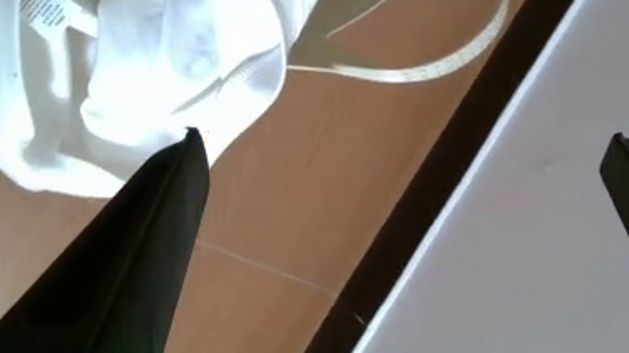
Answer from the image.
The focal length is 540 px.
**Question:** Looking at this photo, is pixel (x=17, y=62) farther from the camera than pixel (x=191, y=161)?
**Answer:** Yes.

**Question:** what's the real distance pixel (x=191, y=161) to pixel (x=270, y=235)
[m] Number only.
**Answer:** 0.635

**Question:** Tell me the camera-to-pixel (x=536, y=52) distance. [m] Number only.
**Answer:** 0.813

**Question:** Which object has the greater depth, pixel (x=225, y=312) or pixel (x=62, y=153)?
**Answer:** pixel (x=225, y=312)

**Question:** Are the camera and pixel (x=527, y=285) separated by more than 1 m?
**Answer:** No.

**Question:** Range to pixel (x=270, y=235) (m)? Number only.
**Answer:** 0.765

